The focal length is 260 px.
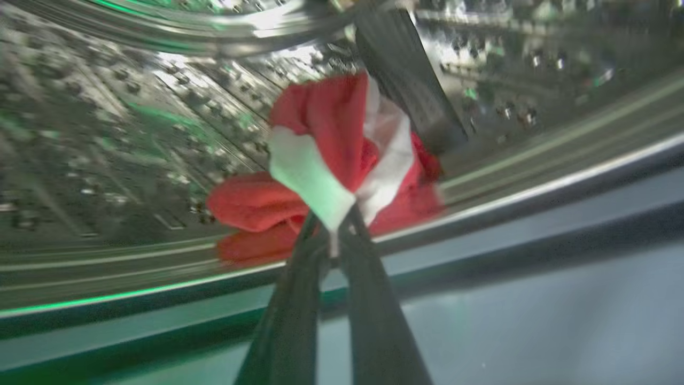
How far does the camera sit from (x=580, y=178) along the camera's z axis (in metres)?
0.115

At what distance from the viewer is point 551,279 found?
4.64 inches

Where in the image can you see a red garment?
(325, 134)

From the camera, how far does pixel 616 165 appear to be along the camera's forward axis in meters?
0.108

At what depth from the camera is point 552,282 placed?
0.386ft

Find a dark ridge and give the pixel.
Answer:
(406,70)

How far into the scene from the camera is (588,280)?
0.365 feet

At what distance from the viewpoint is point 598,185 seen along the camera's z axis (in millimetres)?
112

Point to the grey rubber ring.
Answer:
[535,256]

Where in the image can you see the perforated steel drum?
(107, 134)

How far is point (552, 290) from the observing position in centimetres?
11.8
